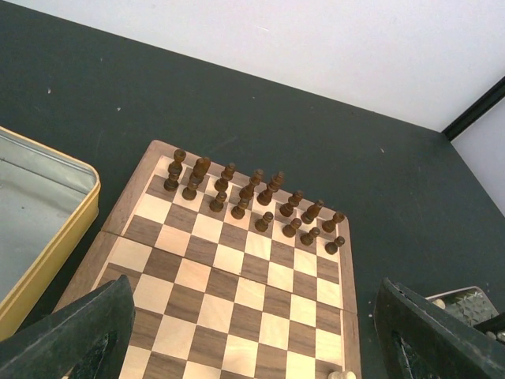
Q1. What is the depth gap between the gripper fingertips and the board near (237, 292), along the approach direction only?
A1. 163 millimetres.

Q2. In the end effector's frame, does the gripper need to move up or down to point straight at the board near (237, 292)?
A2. Down.

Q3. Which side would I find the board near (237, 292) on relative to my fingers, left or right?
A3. Left.

